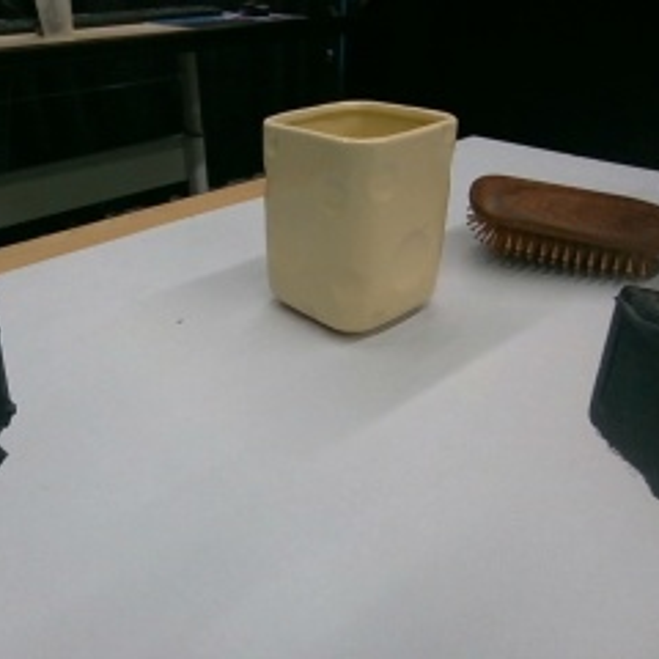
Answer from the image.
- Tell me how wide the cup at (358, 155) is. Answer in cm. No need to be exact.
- 10 cm or so.
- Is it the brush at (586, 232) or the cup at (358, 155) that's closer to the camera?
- Closer: the cup
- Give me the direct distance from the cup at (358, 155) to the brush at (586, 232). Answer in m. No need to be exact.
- Roughly 0.19 m.
